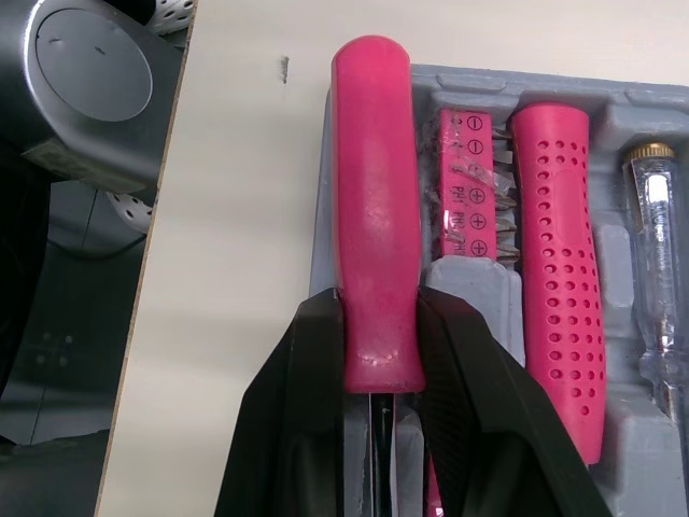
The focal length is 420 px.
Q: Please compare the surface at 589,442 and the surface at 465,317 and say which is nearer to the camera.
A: The surface at 465,317.
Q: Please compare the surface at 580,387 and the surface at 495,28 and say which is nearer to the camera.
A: The surface at 580,387.
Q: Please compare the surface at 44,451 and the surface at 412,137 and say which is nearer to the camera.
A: The surface at 412,137.
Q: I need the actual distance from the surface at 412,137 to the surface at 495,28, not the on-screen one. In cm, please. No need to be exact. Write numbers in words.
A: Nine centimetres.
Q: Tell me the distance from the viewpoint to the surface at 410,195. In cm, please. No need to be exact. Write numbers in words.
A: Nine centimetres.
